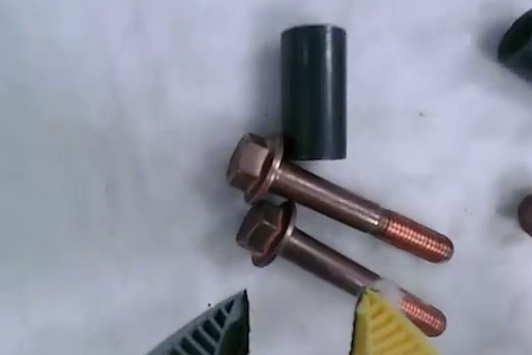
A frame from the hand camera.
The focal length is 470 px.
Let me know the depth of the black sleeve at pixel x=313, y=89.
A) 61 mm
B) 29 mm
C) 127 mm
C

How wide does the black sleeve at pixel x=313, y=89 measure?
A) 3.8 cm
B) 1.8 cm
B

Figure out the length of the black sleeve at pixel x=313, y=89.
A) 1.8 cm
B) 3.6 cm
B

